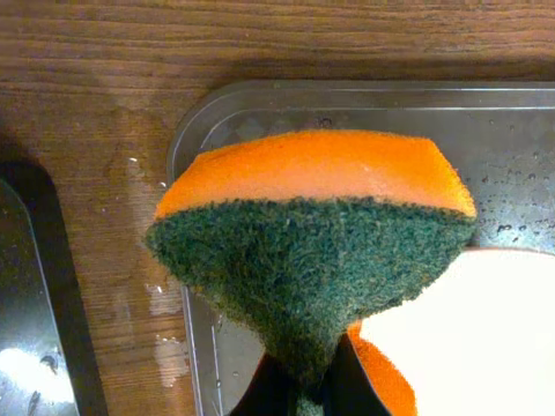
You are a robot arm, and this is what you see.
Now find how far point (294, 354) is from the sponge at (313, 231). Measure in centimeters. It comes to 3cm.
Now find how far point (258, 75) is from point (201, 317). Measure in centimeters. It comes to 15cm.
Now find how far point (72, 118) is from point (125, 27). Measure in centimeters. It comes to 6cm.
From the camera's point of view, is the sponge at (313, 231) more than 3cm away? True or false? true
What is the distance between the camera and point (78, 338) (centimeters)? Looks like 23cm.
